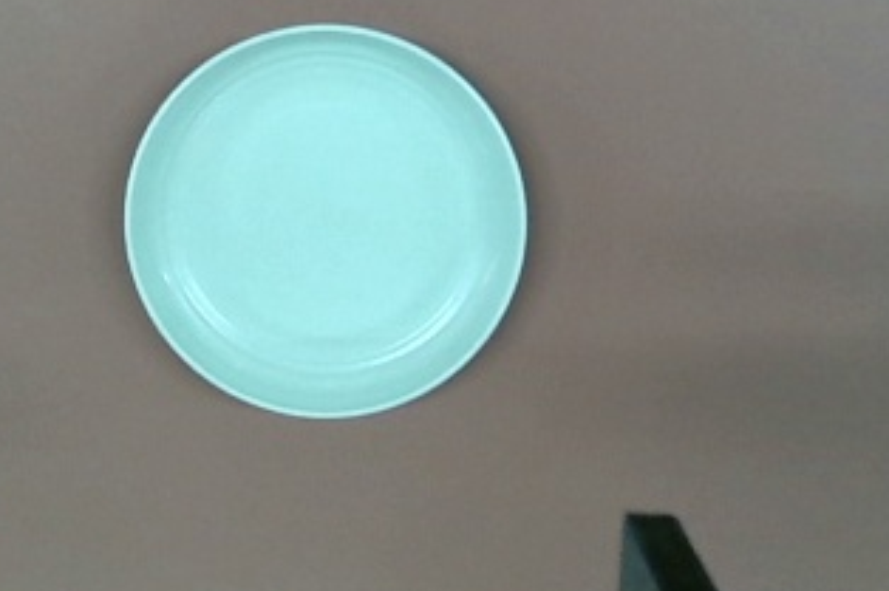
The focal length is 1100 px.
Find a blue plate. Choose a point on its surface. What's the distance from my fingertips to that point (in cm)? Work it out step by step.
Where the fingertips would meet: at (308, 538), depth ≈ 16.4 cm
Blue plate: at (327, 190), depth ≈ 56.1 cm
Ahead = object depth − fingertip depth = 56.1 − 16.4 = 39.7 cm
Right of the fingertips ≈ -1.7 cm
Down from the fingertips ≈ -3.4 cm
Straight-line distance = √(ahead² + right² + down²) = √(39.7² + (-1.7)² + (-3.4)²) = 39.9 cm
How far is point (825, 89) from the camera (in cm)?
55.2
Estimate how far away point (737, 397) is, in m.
0.574
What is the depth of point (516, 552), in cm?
58.8
